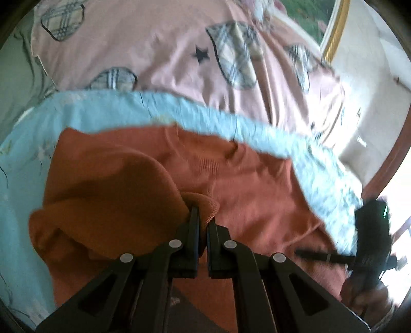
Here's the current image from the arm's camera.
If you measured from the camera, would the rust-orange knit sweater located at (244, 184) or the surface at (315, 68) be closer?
the rust-orange knit sweater located at (244, 184)
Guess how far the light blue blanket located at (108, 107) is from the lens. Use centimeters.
29.5 centimeters
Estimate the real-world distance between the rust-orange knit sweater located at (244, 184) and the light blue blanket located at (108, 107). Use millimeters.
342 millimeters
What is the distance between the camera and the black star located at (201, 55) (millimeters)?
310 millimeters
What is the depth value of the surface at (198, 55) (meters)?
0.312 meters
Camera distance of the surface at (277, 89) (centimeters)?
42.8 centimeters
